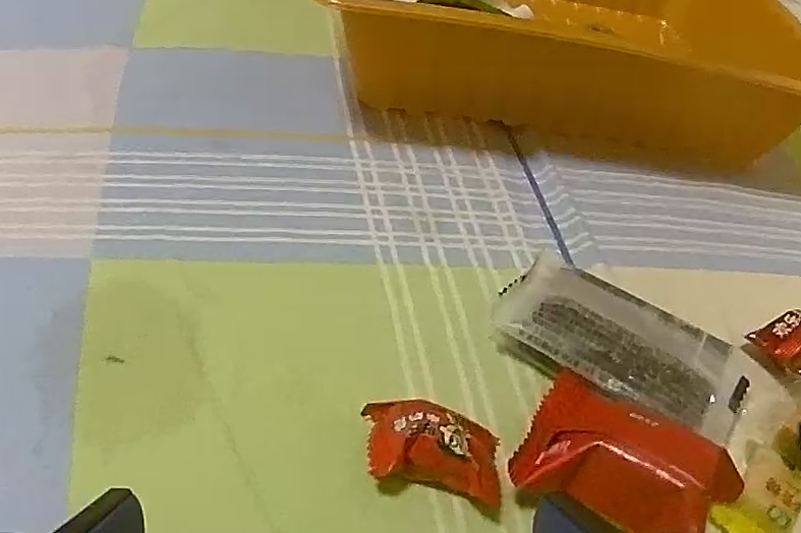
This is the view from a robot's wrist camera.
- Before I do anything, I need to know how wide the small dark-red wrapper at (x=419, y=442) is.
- approx. 0.8 inches
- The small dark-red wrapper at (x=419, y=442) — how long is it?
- approx. 1.4 inches
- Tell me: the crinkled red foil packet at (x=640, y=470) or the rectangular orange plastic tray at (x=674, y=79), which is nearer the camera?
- the crinkled red foil packet
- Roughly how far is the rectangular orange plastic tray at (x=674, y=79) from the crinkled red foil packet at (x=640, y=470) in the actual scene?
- approx. 7.5 inches
